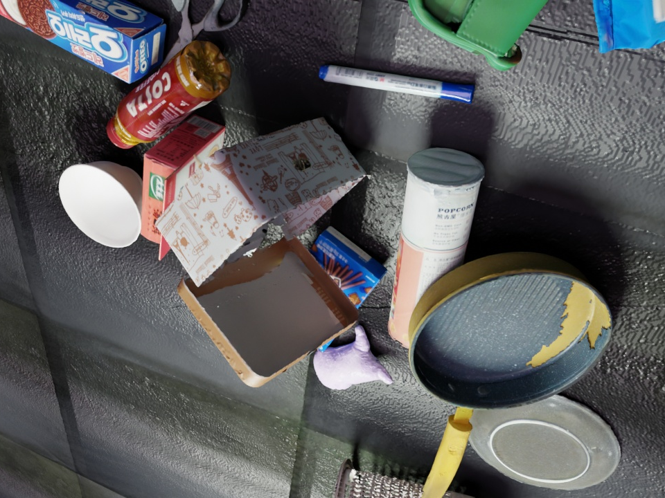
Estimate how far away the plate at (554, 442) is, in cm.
77.6
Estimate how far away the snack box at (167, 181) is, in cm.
70.2
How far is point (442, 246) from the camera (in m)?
0.616
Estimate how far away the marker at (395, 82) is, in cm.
59.0
